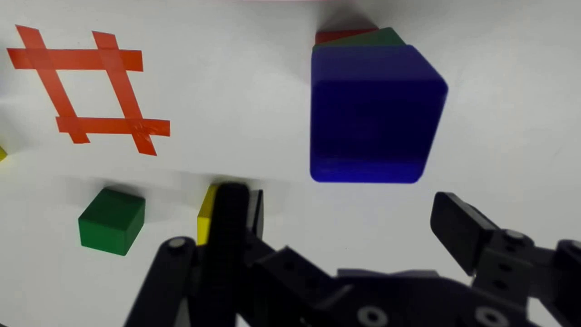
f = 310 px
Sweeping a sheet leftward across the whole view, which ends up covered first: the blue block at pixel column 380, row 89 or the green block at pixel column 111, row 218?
the blue block
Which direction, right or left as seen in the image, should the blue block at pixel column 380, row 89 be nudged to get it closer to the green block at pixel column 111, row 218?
left
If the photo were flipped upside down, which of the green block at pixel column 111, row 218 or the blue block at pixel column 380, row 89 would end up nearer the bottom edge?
the blue block
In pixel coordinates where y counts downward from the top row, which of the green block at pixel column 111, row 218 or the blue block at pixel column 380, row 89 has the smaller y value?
the blue block
